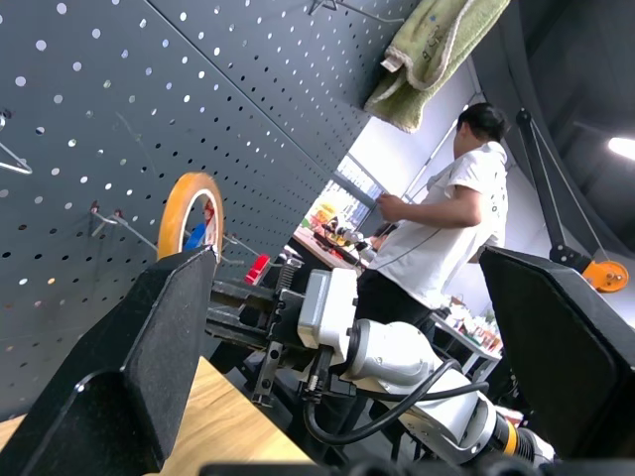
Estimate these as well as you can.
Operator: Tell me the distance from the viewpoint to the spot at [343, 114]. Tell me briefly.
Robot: The camera is separated from the spot at [343, 114] by 66.1 centimetres.
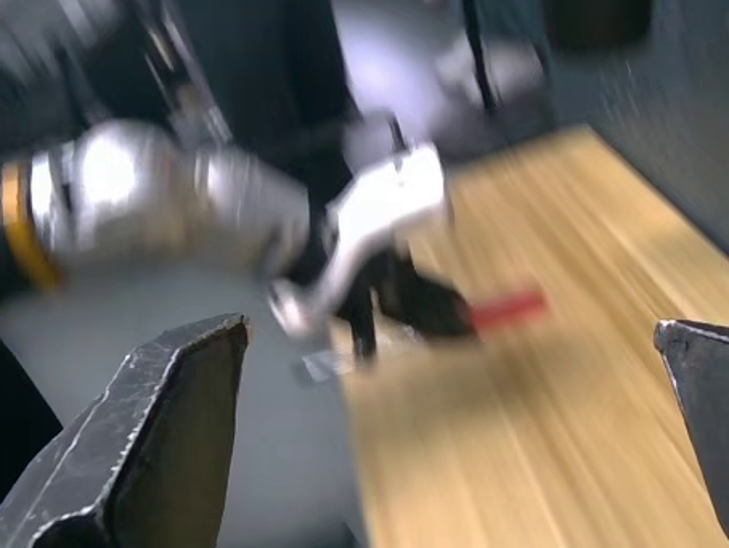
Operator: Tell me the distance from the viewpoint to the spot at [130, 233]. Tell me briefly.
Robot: The camera is separated from the spot at [130, 233] by 30.6 centimetres.
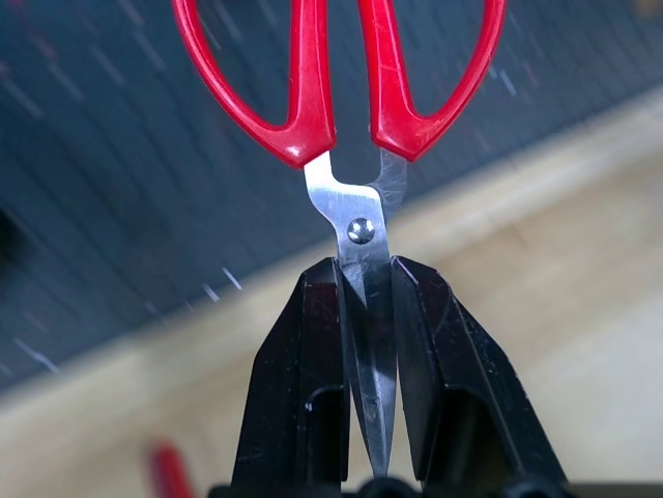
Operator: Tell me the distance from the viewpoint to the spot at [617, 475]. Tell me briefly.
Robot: The camera is separated from the spot at [617, 475] by 22.3 centimetres.
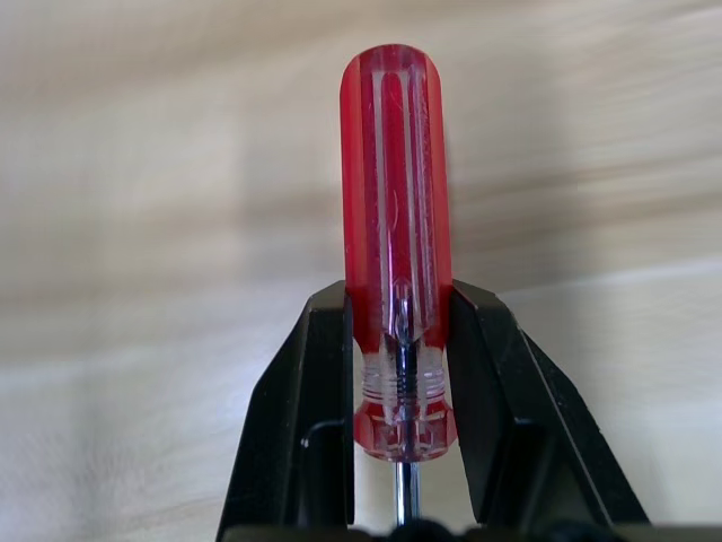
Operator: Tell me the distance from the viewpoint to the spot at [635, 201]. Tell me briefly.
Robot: The camera is separated from the spot at [635, 201] by 11.9 centimetres.
